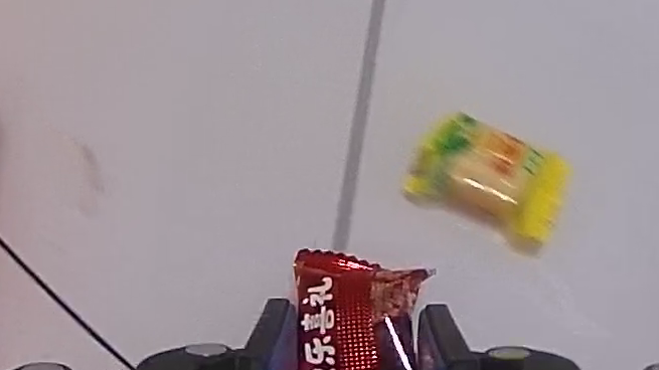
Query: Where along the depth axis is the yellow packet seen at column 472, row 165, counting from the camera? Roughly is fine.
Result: approximately 0.22 m
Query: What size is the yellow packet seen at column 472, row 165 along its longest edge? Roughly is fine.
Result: approximately 0.05 m
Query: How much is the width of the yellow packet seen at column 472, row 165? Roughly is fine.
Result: approximately 0.03 m
